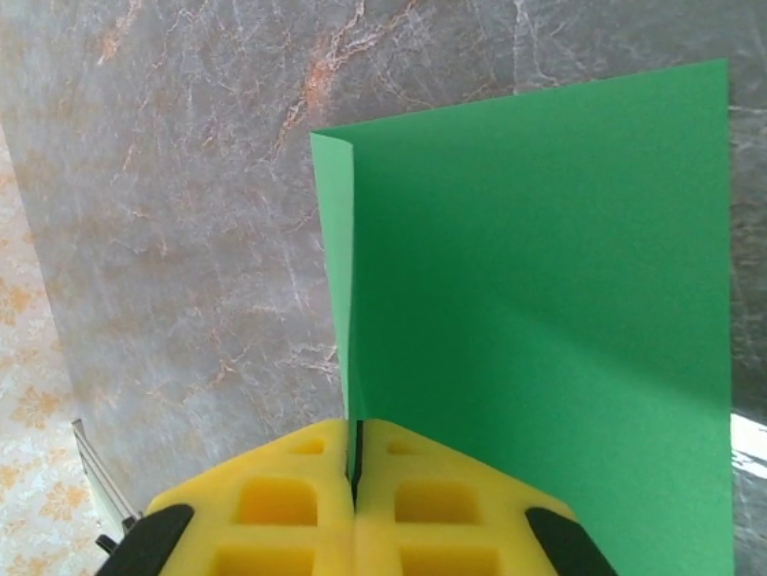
how much left or right till im lined up with the green sheet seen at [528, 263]
=> right: 1.3 in
wrist cam: the green sheet above or below the jaws' center line, how far
=> up: 0.9 in
the depth at the green sheet?
=> 4.1 in
